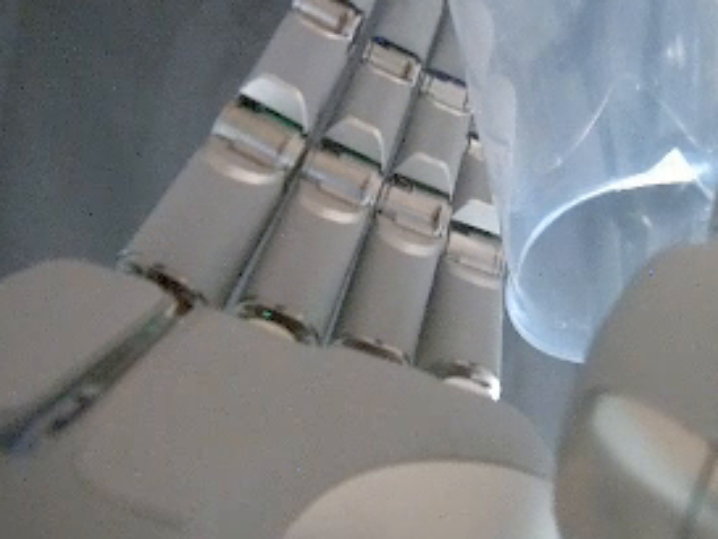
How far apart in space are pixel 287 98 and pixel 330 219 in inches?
0.90

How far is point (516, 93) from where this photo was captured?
105 millimetres

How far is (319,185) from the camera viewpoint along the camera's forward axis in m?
0.112

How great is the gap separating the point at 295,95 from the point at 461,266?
46 millimetres

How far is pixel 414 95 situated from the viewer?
0.129 m

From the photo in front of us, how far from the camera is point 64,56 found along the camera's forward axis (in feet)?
1.551

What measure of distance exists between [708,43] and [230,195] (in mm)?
86

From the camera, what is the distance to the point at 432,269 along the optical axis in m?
0.119

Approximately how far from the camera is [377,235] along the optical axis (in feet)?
0.384

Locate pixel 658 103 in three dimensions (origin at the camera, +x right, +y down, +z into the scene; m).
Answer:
(0.055, -0.028, 0.098)

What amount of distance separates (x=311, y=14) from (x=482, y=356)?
73 millimetres

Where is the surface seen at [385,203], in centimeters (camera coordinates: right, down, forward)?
(0.6, -1.3, 11.9)

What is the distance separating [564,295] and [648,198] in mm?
27

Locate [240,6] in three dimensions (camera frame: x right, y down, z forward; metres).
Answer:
(-0.093, -0.199, 0.478)

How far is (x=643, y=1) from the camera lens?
90 millimetres

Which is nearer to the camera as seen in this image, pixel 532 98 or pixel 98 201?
pixel 532 98

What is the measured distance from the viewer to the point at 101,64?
0.480 m

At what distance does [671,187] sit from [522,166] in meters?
0.029

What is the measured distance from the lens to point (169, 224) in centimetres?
9.5
